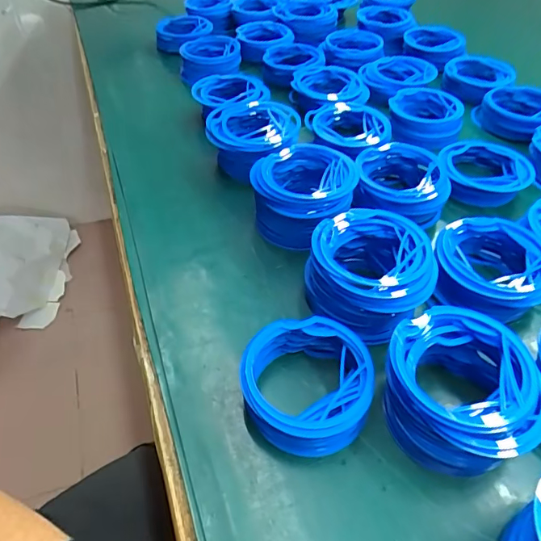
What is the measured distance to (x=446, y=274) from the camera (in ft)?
1.364

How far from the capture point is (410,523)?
0.299 metres

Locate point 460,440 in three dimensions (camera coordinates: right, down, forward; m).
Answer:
(0.124, 0.110, 0.294)

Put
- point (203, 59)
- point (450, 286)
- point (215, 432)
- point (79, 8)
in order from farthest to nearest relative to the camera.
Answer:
point (79, 8) → point (203, 59) → point (450, 286) → point (215, 432)

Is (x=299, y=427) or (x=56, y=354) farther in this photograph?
(x=56, y=354)

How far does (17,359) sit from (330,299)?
122.5 cm

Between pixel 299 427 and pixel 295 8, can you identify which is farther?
pixel 295 8

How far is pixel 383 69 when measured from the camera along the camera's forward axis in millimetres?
725

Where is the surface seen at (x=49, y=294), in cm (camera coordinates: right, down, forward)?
(-66.0, 7.1, 135.2)

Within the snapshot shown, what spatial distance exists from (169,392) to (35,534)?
12.8cm

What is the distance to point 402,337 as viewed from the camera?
1.104ft

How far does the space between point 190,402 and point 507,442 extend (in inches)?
8.86

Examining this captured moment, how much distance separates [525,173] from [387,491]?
1.275ft

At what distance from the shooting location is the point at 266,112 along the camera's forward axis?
0.584 m

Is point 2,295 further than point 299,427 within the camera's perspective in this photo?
Yes

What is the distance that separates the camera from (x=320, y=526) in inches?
11.65

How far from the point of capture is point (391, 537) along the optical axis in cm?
29.2

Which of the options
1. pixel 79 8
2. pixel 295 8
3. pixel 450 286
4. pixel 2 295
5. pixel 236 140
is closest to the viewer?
pixel 450 286

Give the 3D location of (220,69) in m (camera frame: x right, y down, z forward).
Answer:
(-0.078, -0.317, 0.712)

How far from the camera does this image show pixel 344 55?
29.34 inches

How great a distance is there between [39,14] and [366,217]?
958 mm

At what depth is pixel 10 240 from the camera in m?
1.378

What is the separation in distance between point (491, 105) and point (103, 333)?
114.4 cm
